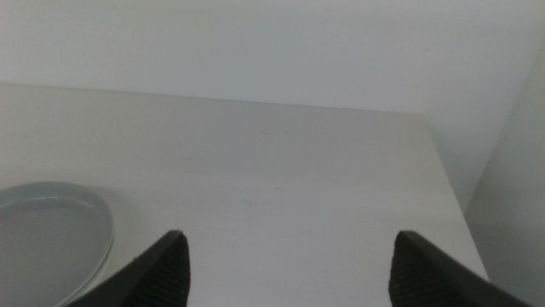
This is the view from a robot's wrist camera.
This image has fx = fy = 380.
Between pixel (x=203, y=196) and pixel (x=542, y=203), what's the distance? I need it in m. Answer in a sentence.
The real-world distance between pixel (x=203, y=196) and pixel (x=542, y=203) is approximately 0.47 m.
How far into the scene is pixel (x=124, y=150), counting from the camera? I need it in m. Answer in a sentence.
The photo places pixel (x=124, y=150) at a depth of 0.56 m.
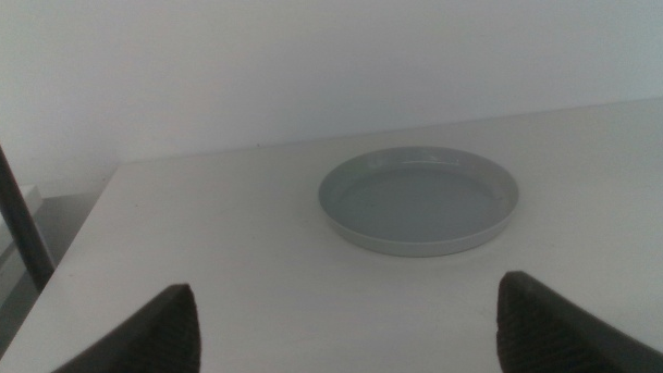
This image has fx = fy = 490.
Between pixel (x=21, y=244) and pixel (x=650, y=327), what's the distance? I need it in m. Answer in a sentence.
The real-world distance between pixel (x=21, y=244) and pixel (x=650, y=327) is approximately 0.48 m.
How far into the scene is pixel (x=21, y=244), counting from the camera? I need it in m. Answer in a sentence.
The photo places pixel (x=21, y=244) at a depth of 0.41 m.
